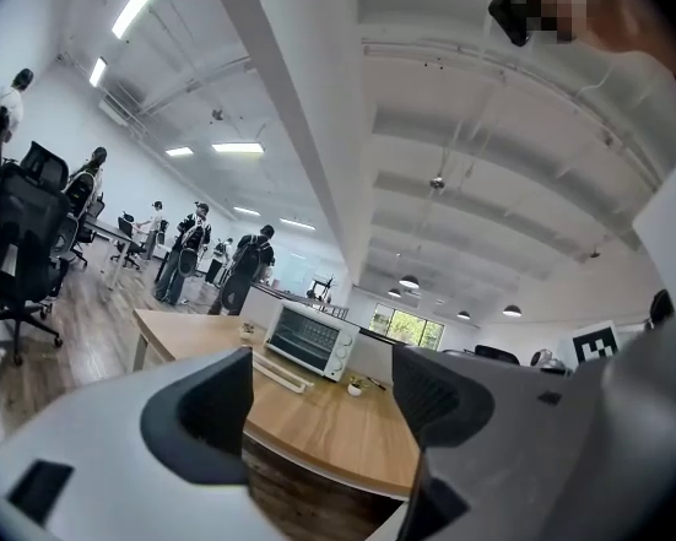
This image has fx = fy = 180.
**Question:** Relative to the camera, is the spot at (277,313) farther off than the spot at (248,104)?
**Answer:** No

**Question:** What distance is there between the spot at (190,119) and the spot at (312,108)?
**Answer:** 2.95 m

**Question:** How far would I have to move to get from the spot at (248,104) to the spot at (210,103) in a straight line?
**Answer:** 0.68 m

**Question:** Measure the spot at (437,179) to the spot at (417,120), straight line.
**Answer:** 0.88 m

